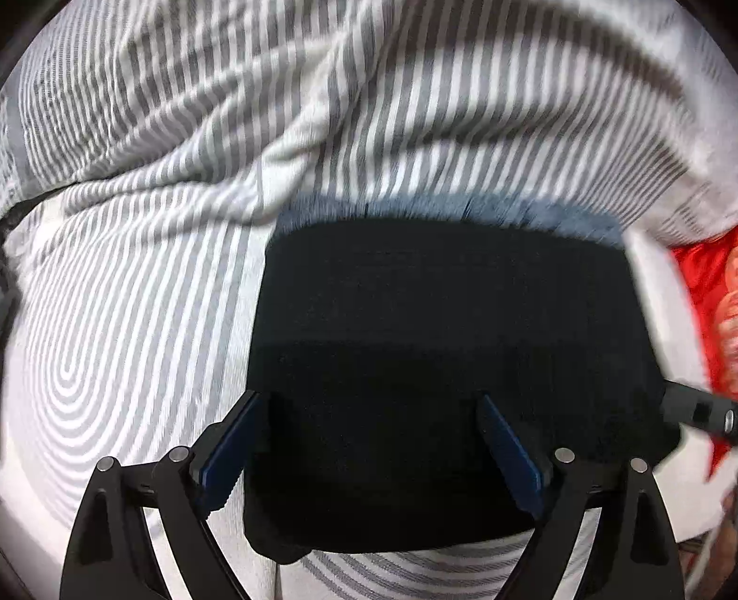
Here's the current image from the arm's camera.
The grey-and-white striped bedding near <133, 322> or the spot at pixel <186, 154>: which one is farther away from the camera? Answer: spot at pixel <186, 154>
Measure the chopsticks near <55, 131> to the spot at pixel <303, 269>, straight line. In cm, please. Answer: Not in this picture.
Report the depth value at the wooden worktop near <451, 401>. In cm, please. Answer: Not visible.
